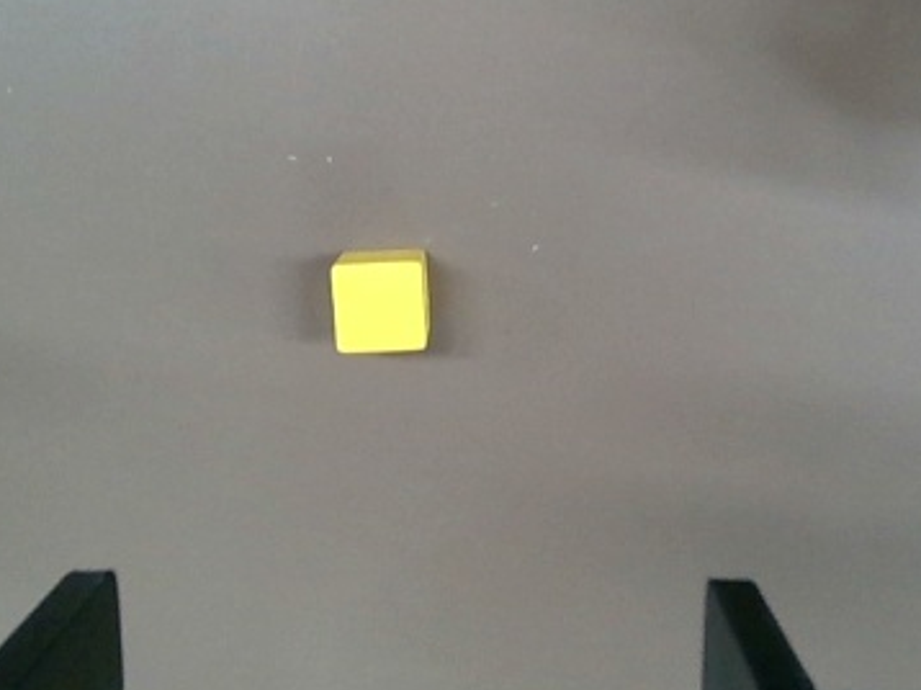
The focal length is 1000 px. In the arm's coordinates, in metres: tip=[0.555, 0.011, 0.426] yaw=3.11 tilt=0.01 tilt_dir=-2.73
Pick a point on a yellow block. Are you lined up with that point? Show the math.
Yellow block: pixel (382, 287)
Spot straight below the gripper: (455, 260)
Offset right in the image ≈ -0.040 m
Offset up in the image ≈ -0.007 m
Image right, in the arm's axes = (cos(yaw), sin(yaw)) = (cos(3.11), sin(3.11)) = (-1.000, 0.032)
Image up, in the arm's axes = (-sin(yaw), cos(yaw)) = (-0.032, -1.000)
Move = offset right × image right + offset up × image up = -0.040 × (-1.000, 0.032) + (-0.007) × (-0.032, -1.000) = (0.040, 0.006) m
Goal = tip + move = (0.555, 0.011) + (0.040, 0.006) = (0.595, 0.017) m
Length of the move = √(0.040² + 0.006²) = 0.040 m
Lined up (within 0.02 m)? 0.040 ≥ 0.02, so no
